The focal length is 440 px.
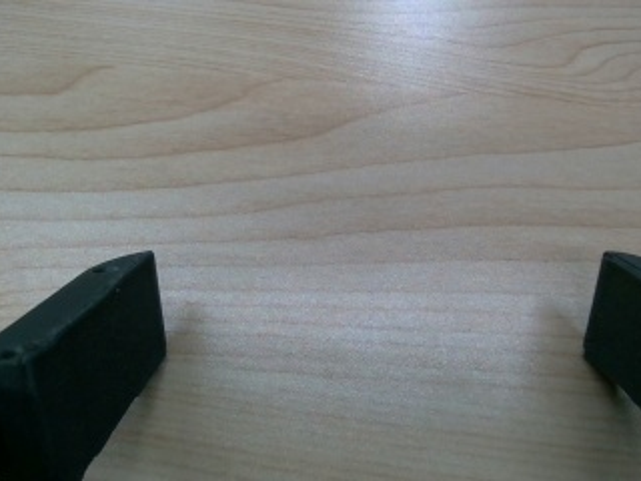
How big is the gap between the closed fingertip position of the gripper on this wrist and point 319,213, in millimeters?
19

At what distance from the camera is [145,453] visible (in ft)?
0.271

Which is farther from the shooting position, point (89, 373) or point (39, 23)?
point (39, 23)

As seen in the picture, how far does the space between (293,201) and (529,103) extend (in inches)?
2.97

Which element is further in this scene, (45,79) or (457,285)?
(45,79)

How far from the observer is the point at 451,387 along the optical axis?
94mm

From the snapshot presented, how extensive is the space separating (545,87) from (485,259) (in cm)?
6.1

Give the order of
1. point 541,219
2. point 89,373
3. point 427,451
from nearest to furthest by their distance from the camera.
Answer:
point 89,373 → point 427,451 → point 541,219

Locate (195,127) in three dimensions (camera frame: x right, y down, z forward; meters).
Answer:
(-0.036, -0.033, 0.127)

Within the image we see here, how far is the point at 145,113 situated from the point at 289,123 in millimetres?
43

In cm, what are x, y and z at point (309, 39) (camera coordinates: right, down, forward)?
(-0.3, -6.5, 14.0)

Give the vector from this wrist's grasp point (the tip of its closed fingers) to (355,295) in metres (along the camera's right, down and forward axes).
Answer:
(-0.005, 0.007, -0.008)

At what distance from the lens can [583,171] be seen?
0.375 ft

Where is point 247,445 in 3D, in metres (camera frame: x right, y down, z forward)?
(-0.015, 0.043, 0.091)

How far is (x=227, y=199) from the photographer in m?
0.116

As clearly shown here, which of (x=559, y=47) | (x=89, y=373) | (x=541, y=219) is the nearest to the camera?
(x=89, y=373)

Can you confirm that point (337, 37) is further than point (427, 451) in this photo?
Yes

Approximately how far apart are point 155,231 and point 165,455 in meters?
0.053

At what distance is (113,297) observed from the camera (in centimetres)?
7.0

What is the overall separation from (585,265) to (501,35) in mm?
79

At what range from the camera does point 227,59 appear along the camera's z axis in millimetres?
138

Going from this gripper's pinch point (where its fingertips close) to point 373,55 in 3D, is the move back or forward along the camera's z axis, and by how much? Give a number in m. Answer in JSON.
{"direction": "forward", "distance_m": 0.024}

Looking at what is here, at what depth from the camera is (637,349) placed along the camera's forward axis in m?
0.070

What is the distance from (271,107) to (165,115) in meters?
0.031

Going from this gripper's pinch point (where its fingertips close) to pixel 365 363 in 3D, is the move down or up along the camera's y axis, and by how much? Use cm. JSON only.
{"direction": "down", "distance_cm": 2.1}

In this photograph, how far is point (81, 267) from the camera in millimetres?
110

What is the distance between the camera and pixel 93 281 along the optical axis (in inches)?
2.89
